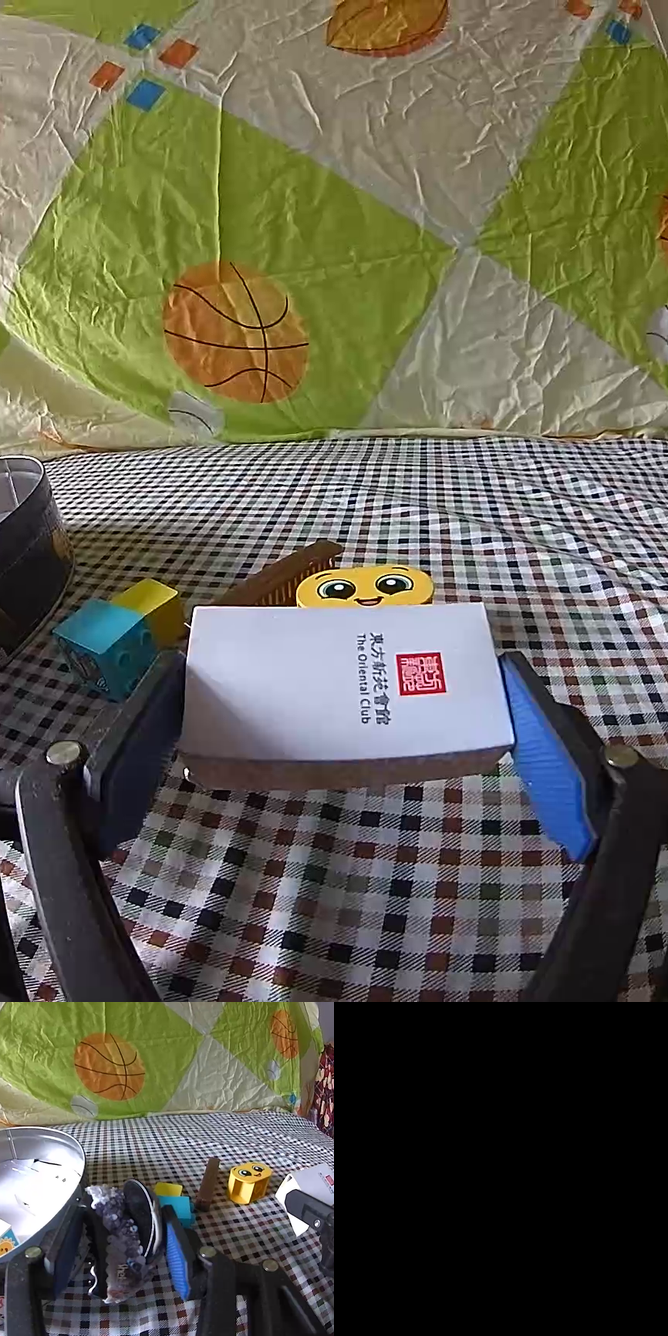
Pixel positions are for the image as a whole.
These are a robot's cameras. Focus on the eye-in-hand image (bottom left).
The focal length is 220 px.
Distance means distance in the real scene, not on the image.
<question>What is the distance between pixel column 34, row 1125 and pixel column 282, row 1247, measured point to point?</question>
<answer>Best guess: 533 millimeters.</answer>
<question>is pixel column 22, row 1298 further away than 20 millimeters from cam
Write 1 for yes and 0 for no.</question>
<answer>1</answer>
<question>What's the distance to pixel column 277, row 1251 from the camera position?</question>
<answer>183 millimeters, roughly.</answer>
